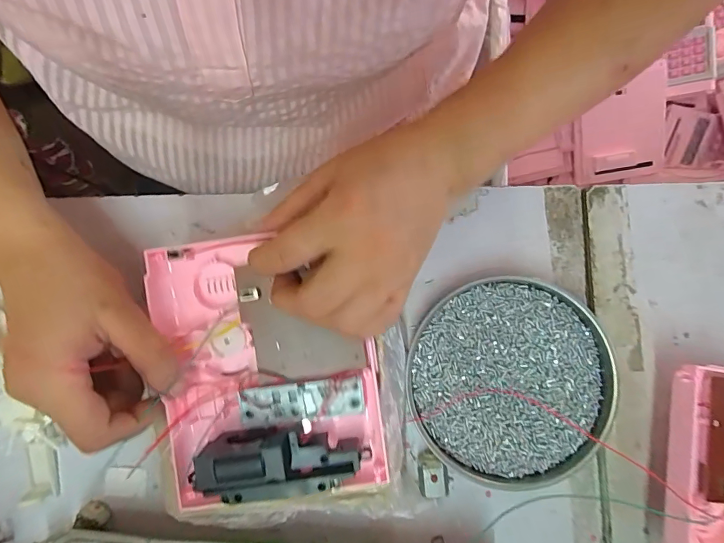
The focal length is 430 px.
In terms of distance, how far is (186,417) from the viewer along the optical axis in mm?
274

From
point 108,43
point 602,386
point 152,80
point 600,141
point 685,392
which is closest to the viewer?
point 108,43

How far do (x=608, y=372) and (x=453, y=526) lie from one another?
0.488 ft

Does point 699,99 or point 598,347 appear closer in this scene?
point 598,347

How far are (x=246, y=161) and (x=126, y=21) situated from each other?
169mm

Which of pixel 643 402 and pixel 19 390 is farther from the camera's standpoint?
pixel 643 402

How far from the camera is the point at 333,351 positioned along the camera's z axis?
0.899 feet

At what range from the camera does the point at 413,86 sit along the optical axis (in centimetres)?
33.4

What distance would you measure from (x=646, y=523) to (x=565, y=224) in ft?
0.685

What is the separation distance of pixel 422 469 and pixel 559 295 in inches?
5.88

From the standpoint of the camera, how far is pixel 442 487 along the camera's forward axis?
0.291 m

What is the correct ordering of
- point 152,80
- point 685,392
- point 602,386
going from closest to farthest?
point 152,80
point 685,392
point 602,386

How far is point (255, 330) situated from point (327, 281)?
0.243 feet

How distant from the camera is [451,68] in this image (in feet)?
1.214

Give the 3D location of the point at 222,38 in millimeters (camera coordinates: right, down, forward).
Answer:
(-68, -114, 211)

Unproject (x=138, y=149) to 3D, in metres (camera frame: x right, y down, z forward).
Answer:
(-0.173, -0.095, 0.335)

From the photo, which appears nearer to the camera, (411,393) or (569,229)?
(411,393)

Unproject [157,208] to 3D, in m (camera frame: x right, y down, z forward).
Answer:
(-0.155, -0.048, 0.327)

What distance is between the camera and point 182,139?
33.6 cm

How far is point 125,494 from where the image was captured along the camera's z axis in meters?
0.306

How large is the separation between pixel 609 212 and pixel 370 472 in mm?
245

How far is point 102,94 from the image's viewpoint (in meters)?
0.307

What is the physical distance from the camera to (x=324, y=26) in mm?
212
